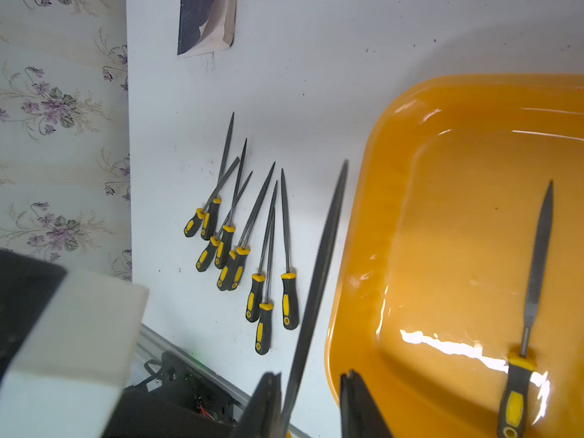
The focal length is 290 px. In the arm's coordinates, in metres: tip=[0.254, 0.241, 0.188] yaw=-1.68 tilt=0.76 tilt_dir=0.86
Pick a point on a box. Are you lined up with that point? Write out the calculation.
Box: pixel (460, 250)
Going straight down, the gripper lands at: (445, 277)
Error right in the picture ~ 0.011 m
Error up in the picture ~ 0.022 m
Picture right, in the arm's axes = (cos(yaw), sin(yaw)) = (cos(-1.68), sin(-1.68)) = (-0.109, -0.994)
Picture up, in the arm's axes = (-sin(yaw), cos(yaw)) = (0.994, -0.109)
Move = error right * picture right + error up * picture up = 0.011 * (-0.109, -0.994) + 0.022 * (0.994, -0.109) = (0.021, -0.013) m
New position = tip + move = (0.254, 0.241) + (0.021, -0.013) = (0.275, 0.228) m
Length of the move = sqrt(0.021**2 + (-0.013)**2) = 0.025 m
Lined up (within 0.02 m)? 0.025 >= 0.02, so no
